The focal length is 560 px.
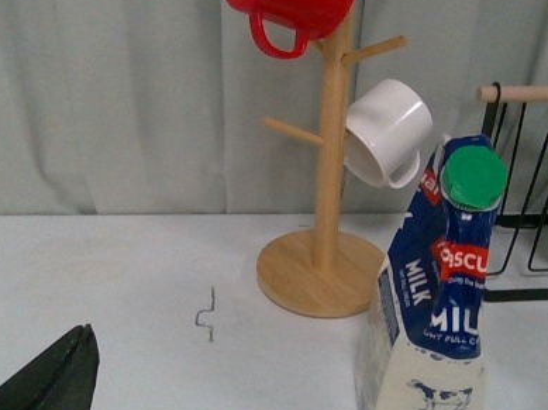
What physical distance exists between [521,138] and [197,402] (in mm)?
389

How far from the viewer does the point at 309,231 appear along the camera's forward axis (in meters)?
0.568

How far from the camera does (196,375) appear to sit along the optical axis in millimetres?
425

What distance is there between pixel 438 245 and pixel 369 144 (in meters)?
0.166

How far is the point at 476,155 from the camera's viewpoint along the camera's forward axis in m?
0.278

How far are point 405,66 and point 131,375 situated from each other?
0.351 meters

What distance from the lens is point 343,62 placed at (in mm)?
415

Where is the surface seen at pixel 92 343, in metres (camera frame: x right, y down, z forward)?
(-0.032, 0.025, 0.099)

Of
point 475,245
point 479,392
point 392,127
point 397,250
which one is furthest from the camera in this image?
point 392,127

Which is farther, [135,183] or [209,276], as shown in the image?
[135,183]

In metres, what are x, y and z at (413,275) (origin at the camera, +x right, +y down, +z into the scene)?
(0.084, 0.042, 0.339)

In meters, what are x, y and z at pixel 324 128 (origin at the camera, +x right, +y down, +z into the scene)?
(0.040, -0.060, 0.445)

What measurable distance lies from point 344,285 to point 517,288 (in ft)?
0.527

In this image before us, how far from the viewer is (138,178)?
0.580 m

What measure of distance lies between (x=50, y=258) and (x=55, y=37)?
0.211 meters

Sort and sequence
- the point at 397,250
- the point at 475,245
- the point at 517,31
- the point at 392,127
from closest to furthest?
the point at 475,245 → the point at 397,250 → the point at 392,127 → the point at 517,31

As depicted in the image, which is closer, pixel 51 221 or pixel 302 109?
pixel 302 109

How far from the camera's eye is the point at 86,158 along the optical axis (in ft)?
1.839

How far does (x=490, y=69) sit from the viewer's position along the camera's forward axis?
52.5 centimetres

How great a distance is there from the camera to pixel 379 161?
0.454 metres

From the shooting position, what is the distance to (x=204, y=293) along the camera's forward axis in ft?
1.662

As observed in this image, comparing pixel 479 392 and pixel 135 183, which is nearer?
pixel 479 392

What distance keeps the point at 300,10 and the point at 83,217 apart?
36.6 centimetres
